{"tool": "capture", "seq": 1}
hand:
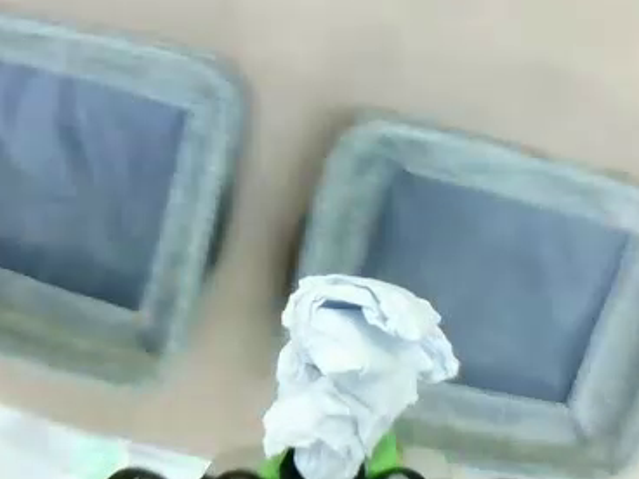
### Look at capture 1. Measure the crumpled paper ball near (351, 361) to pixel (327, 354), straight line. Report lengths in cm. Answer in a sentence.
They're about 0.5 cm apart.

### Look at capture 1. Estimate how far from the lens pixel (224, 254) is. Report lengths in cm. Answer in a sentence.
Its depth is about 46.2 cm.

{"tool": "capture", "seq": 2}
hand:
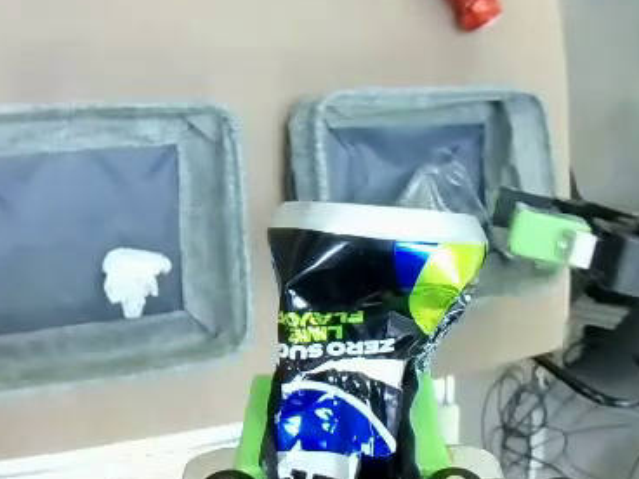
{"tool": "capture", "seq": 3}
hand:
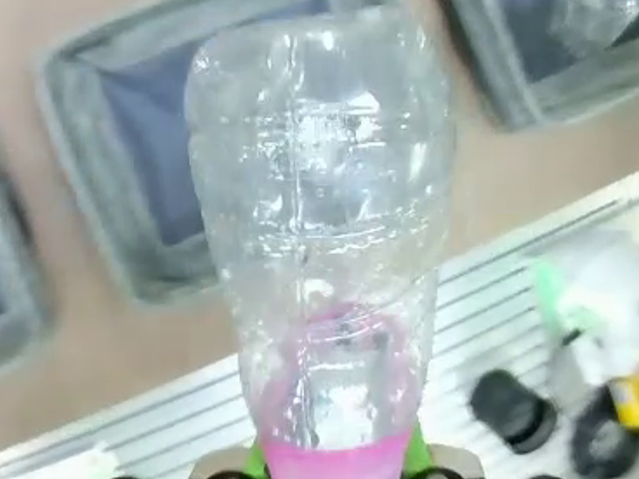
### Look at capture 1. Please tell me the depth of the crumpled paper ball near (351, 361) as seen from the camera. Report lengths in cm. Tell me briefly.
About 12.4 cm.

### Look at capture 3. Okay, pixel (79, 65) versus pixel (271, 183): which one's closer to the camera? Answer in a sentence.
It's pixel (271, 183).

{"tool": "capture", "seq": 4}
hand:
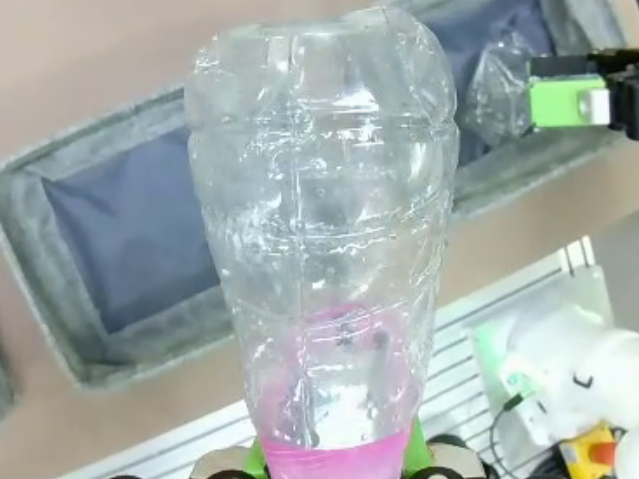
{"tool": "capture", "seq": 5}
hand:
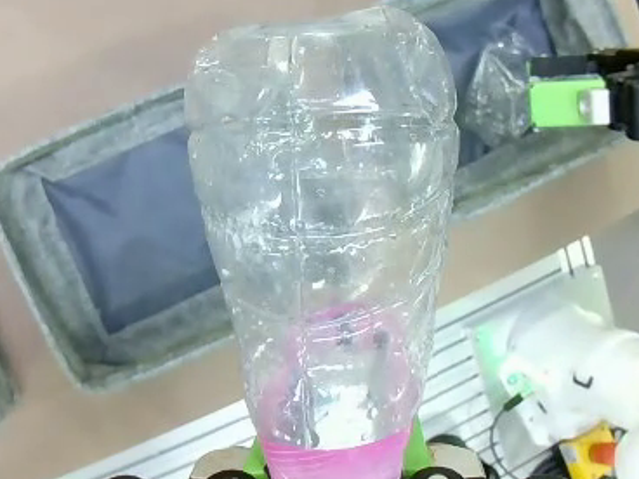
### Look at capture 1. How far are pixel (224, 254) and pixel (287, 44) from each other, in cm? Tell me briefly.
Roughly 15.9 cm in a straight line.

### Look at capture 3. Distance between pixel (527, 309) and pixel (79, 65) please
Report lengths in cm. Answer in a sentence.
I'd say 63.4 cm.

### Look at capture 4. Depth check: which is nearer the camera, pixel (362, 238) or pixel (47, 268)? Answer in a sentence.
The nearer one is pixel (362, 238).

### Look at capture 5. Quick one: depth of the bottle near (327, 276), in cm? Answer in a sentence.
The depth is 9.7 cm.

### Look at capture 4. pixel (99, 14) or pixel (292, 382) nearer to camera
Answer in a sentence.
Pixel (292, 382) is the nearer one.

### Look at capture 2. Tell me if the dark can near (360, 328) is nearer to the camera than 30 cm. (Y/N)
Y

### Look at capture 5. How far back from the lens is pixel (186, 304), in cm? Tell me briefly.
About 60.3 cm.

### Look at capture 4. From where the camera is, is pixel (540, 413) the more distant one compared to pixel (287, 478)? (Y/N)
Y

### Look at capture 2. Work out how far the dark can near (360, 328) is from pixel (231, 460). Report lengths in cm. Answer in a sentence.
The distance is about 3.7 cm.

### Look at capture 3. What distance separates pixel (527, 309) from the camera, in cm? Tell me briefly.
Somewhere near 81.9 cm.

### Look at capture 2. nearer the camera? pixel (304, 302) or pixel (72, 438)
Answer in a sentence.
Pixel (304, 302) is in front.

